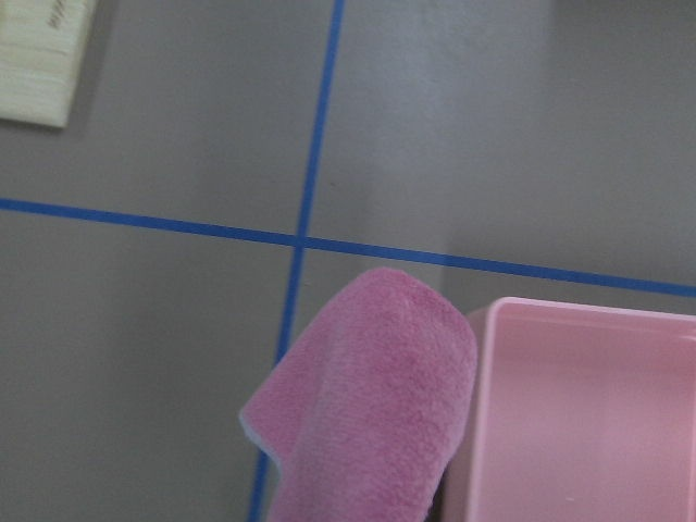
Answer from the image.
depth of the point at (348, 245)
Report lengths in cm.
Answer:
45.6 cm.
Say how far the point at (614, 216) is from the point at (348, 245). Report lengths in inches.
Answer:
10.0 in.
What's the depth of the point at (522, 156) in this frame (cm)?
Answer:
47.3 cm.
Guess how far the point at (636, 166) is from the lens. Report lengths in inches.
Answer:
18.8 in.
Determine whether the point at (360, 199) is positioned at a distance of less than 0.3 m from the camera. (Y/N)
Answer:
N.
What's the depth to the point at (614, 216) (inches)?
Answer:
18.6 in.
